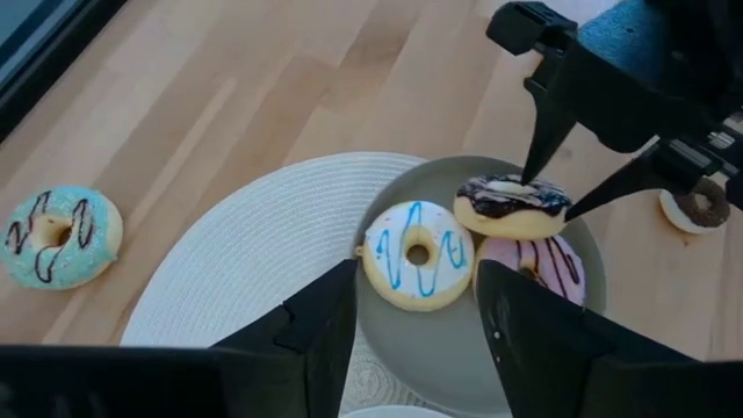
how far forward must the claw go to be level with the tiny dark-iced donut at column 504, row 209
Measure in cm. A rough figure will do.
15 centimetres.
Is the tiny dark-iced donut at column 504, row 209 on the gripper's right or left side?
Right.
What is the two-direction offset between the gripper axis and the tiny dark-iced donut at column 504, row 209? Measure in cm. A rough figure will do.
Right 8 centimetres, then down 3 centimetres.
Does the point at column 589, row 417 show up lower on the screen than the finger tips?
Yes.
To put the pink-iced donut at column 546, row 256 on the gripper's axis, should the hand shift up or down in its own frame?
Down.
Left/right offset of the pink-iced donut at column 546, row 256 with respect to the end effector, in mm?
Right 119 millimetres.
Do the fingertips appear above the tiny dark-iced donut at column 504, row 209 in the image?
No.
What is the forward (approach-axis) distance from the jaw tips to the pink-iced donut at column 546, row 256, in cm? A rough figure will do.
16 centimetres.
